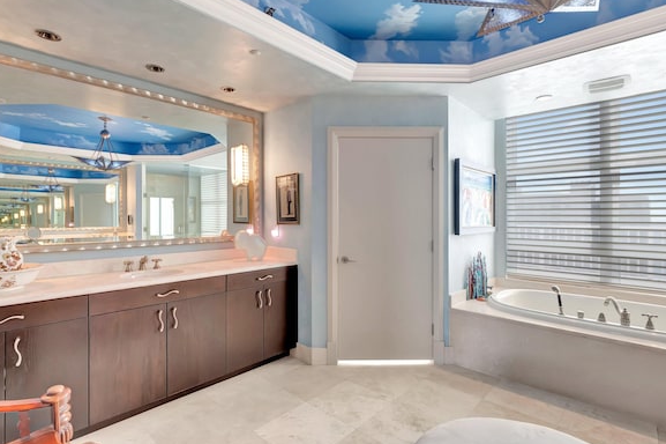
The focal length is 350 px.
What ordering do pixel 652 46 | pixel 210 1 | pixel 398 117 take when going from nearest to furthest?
pixel 210 1
pixel 652 46
pixel 398 117

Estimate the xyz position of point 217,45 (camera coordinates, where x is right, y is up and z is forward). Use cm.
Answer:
(-71, 109, 215)

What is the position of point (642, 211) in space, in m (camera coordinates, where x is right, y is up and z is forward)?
(2.72, 0.10, 3.17)

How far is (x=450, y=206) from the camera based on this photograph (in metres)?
3.17

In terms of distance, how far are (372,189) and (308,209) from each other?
59 cm

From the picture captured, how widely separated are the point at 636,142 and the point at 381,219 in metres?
2.36

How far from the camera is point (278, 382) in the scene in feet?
9.13

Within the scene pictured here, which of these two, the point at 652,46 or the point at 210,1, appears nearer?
the point at 210,1

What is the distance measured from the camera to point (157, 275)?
2658mm

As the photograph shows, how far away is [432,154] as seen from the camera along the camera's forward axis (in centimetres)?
310

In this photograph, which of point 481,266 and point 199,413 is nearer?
point 199,413

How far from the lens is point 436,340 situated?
3119 millimetres

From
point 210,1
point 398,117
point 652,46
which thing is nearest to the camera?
point 210,1

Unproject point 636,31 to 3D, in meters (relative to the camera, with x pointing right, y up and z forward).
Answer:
(1.76, 1.11, 2.07)

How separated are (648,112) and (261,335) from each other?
12.7 feet

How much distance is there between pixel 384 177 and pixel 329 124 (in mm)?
678

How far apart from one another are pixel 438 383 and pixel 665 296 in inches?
80.9

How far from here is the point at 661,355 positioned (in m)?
2.21

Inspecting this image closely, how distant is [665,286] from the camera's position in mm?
3060

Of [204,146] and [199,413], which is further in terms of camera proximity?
[204,146]

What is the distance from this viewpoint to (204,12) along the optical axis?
1.79m

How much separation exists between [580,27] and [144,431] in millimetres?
3702

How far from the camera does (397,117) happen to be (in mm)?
3115
